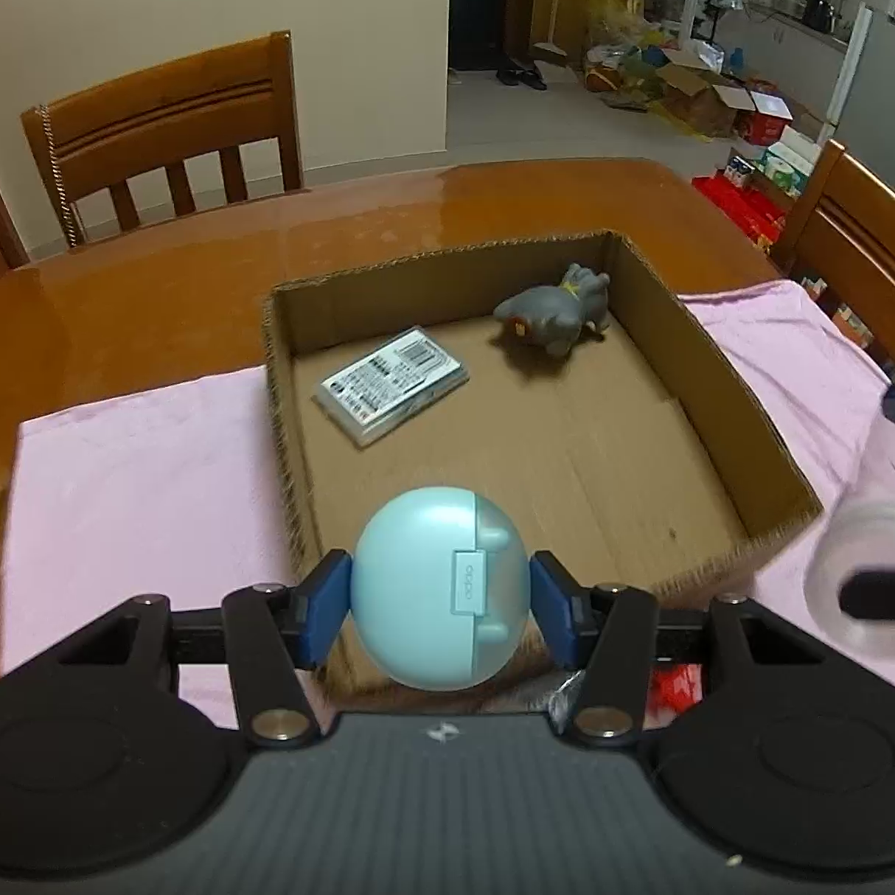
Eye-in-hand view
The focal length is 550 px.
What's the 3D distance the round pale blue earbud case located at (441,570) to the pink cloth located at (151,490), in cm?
roughly 25.5 centimetres
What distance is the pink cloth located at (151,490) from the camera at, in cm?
roughly 31.2 centimetres
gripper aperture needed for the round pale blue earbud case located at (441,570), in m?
roughly 0.046 metres
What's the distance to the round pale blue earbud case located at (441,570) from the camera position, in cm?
roughly 13.4 centimetres
